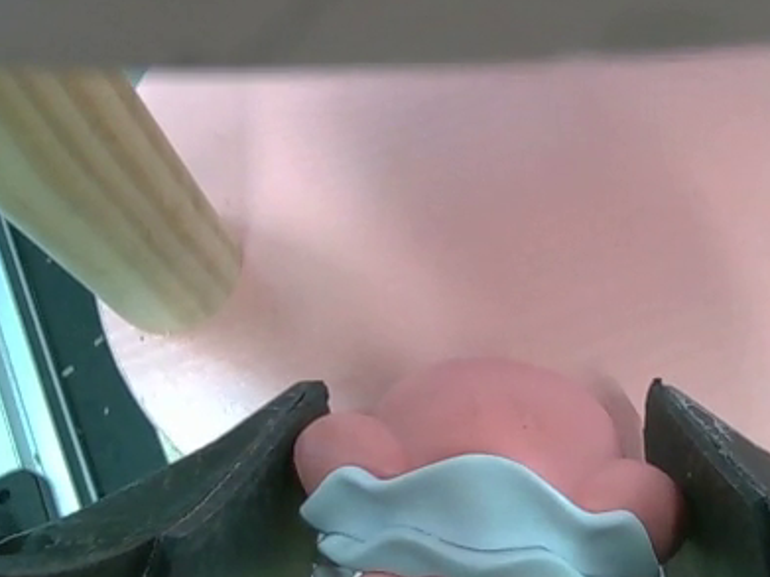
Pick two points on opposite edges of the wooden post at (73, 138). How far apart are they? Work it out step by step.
True size ≈ 3.0 cm
Edge pixels: (6, 218), (127, 75)
Size in pixels = √((127 - 6)² + (218 - 75)²) = 187 px
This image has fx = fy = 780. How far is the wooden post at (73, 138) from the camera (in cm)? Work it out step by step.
Depth = focal length · true size / size in pixels = 780 · 3.0 / 187 = 12.5 cm
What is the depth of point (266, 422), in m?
0.114
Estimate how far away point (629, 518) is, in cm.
10.3
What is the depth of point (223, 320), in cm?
17.2
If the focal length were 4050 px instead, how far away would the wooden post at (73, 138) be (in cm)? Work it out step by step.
Depth = focal length · true size / size in pixels = 4050 · 3.0 / 187 = 65.0 cm
